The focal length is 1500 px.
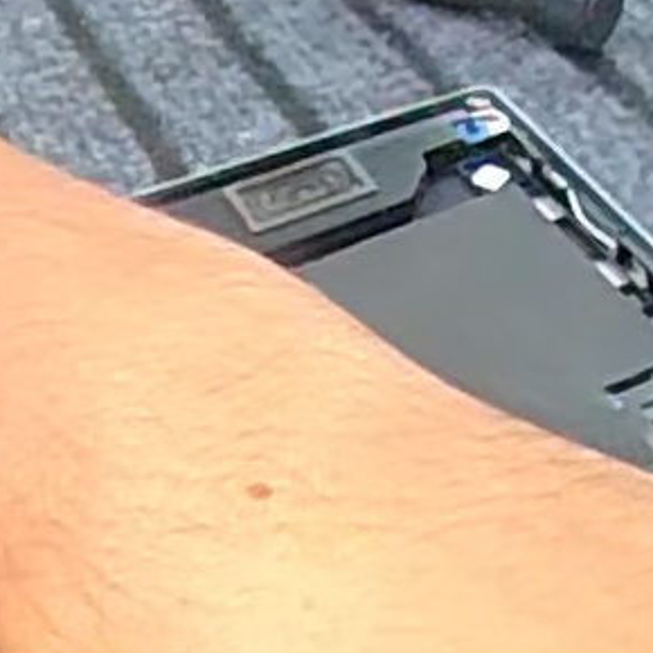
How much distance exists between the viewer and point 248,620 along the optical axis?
0.124 metres

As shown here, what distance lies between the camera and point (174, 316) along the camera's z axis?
0.480ft

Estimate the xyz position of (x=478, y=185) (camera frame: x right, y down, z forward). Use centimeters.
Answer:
(3.3, -3.1, 32.5)

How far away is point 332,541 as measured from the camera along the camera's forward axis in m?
0.128

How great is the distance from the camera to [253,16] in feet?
1.325

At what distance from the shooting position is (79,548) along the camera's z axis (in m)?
0.131

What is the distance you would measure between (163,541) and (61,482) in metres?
0.012

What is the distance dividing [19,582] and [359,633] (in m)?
0.031

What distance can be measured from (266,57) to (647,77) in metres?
0.097

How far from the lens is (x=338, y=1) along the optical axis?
40.1 centimetres

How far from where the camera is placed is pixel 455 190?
324mm

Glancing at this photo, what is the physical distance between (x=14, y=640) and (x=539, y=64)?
0.271m

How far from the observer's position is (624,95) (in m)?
0.362

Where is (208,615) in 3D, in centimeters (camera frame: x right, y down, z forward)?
(-1.0, 2.4, 12.5)

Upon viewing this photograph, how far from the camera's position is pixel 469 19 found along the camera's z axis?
38.7 centimetres

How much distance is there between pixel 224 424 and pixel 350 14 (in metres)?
0.279

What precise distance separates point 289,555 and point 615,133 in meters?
0.243

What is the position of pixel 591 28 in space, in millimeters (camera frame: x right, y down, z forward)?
(65, -74, 367)
